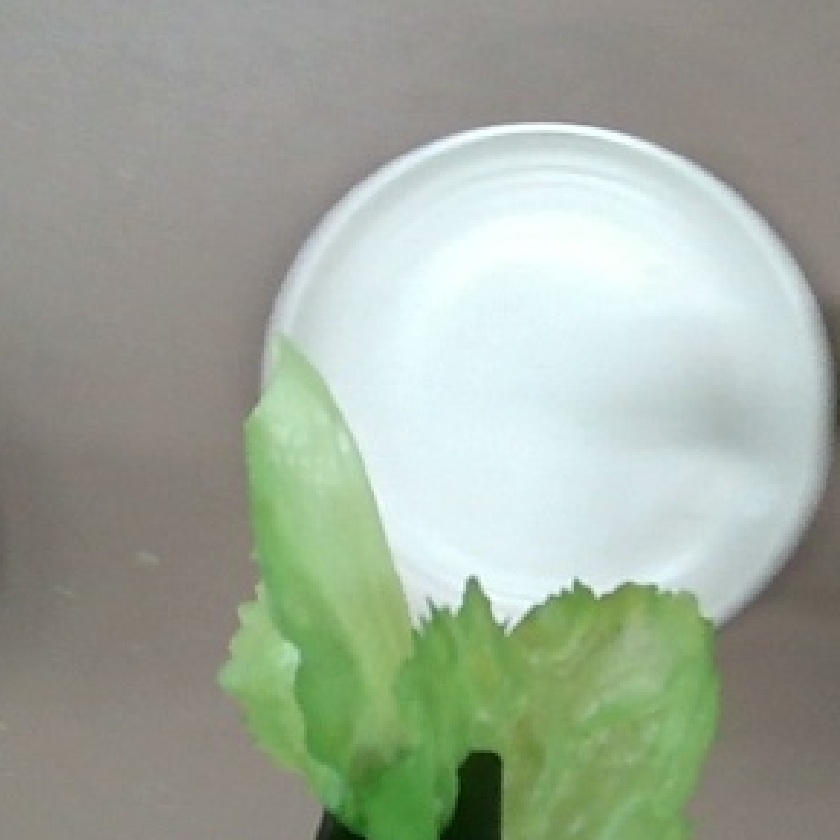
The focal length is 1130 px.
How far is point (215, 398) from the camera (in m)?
0.44
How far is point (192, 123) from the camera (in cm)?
42.0
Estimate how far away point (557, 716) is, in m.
0.16
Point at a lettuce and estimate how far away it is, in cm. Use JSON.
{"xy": [360, 696], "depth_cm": 14.8}
